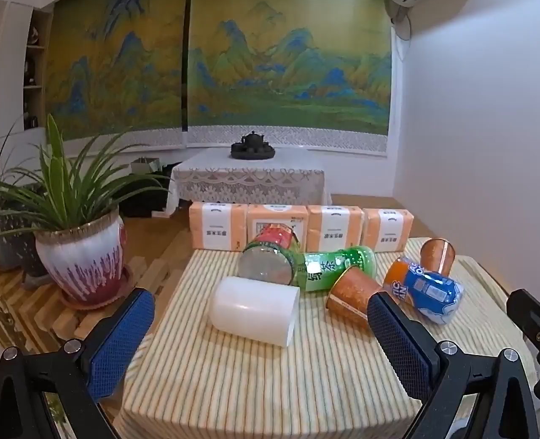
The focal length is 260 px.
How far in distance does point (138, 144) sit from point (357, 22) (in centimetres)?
186.7

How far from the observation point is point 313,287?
0.372m

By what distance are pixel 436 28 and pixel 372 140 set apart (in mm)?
963

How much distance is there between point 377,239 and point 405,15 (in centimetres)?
184.5

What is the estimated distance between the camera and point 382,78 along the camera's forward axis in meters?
1.545

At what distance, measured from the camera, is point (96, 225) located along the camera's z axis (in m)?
0.297

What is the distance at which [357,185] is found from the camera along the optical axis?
1869 millimetres

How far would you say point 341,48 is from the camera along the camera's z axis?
147.4 centimetres

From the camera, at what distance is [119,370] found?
70mm

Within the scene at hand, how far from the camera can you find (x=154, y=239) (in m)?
1.148

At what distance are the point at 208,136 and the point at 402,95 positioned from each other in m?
1.464

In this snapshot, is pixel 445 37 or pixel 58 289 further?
pixel 445 37

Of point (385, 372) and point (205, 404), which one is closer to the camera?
point (205, 404)

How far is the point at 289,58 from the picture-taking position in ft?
4.986

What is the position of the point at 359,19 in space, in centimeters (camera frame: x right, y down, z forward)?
(66.0, -142.7, 136.9)

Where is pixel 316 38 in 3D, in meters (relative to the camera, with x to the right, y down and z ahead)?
(0.333, -1.240, 1.452)

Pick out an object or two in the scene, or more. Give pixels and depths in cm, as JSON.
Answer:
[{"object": "big green-and-blue landscape scroll painting", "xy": [217, 52], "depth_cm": 149.7}, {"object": "translucent white plastic cup", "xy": [254, 310], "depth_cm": 27.0}, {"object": "yellow-striped cloth", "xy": [260, 381], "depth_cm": 24.3}, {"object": "white-and-purple ceramic pot", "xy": [80, 259], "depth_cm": 28.2}]

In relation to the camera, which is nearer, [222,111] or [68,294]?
[68,294]
